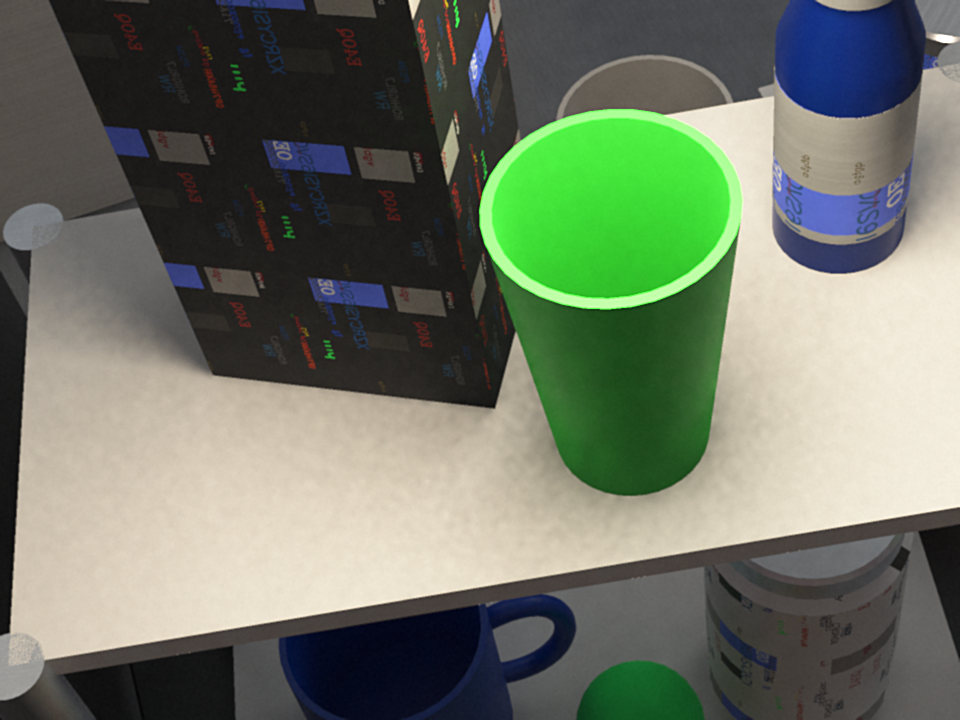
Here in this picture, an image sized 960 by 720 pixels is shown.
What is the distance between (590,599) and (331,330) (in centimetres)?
33.7

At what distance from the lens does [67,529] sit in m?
0.520

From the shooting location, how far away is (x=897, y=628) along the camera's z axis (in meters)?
0.705

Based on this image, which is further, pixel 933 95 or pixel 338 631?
pixel 338 631

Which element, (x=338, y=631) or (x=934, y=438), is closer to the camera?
(x=934, y=438)

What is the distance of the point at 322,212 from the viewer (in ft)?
1.522

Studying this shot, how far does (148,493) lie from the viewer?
52.5cm

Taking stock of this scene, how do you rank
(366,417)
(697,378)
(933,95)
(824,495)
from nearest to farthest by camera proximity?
1. (697,378)
2. (824,495)
3. (366,417)
4. (933,95)

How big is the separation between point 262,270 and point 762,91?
57.5 cm

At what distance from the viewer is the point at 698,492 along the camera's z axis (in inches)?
19.67

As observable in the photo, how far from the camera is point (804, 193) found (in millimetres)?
516

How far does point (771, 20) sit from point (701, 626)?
166.4cm

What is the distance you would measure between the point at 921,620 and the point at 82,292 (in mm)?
421

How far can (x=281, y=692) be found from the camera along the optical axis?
800 mm

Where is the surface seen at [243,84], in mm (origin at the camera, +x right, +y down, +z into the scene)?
(-60, -70, 428)

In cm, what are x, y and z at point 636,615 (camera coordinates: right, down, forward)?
(7.4, 12.1, 80.0)

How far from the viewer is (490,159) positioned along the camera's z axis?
484 millimetres
